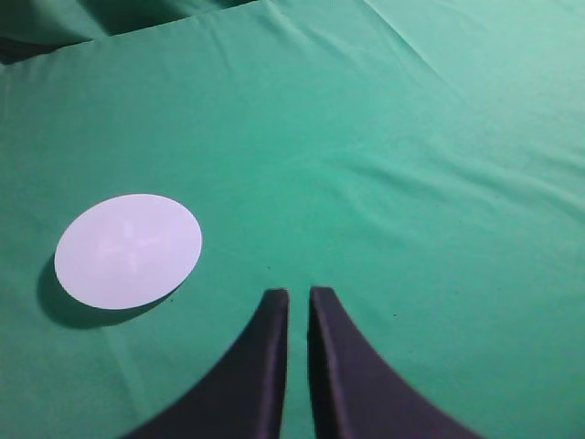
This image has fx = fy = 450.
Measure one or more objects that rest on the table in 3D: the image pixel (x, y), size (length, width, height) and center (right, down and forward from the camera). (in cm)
1. white plate: [130, 251], [11.4, 11.1, 1.5], [-13.8, 2.4, 38.9] cm

